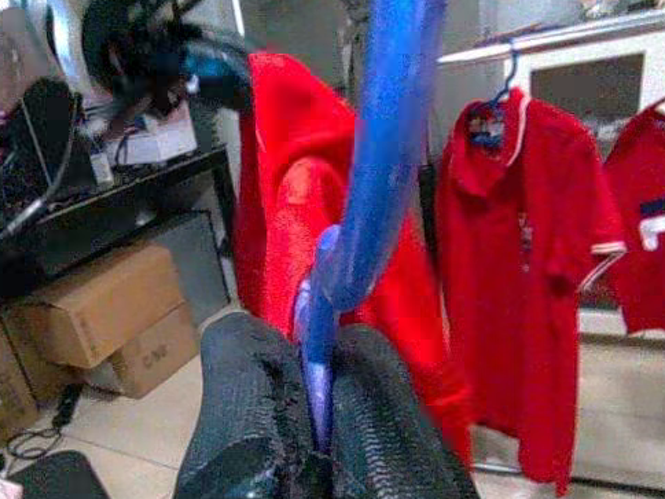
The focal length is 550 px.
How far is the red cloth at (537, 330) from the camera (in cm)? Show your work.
Physical size: about 63.8 cm
Edges: (518, 89), (550, 481)
Size in pixels = sqrt((550 - 518)^2 + (481 - 89)^2) = 393 px
Distance = focal length * physical size / size in pixels = 550 * 63.8 / 393 = 89.3 cm
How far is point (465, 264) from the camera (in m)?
1.019
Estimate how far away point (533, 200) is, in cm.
82.3
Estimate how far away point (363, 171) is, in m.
0.056
